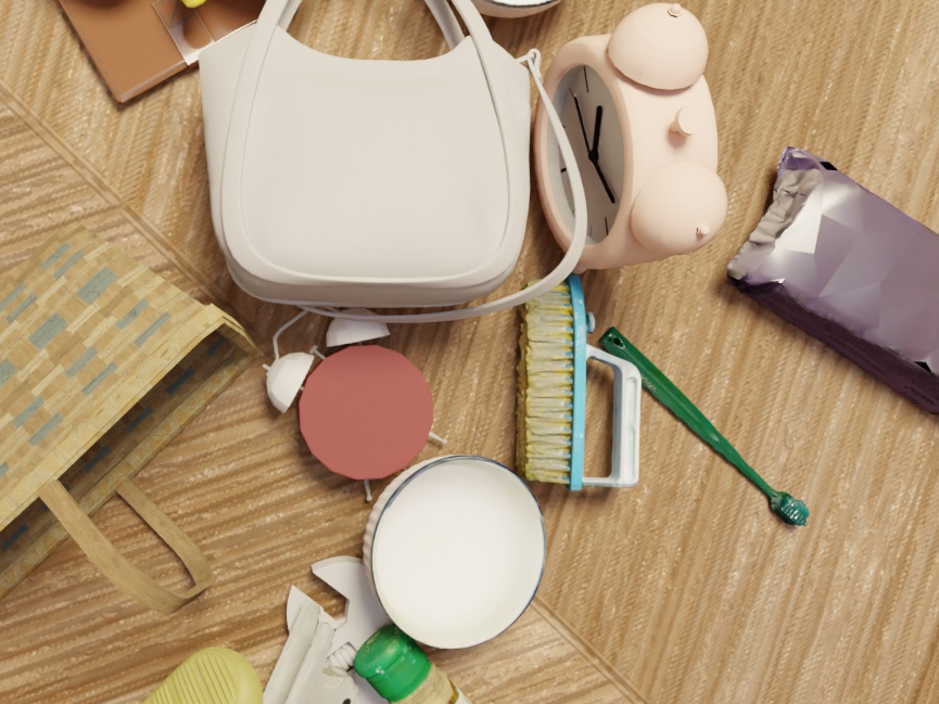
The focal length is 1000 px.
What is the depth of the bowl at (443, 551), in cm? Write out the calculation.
Edge pixels: (453, 455), (453, 649)
True size parallel to the image plane ≈ 12.2 cm
Size in pixels = 649 - 455 = 194 px
Distance = focal length * true size / size in pixels = 1000 * 12.2 / 194 = 62.9 cm
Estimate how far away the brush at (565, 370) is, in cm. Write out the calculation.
Edge pixels: (577, 275), (573, 491)
True size parallel to the image plane ≈ 13.8 cm
Size in pixels = sqrt((577 - 573)^2 + (491 - 275)^2) = 216 px
Distance = focal length * true size / size in pixels = 1000 * 13.8 / 216 = 63.9 cm
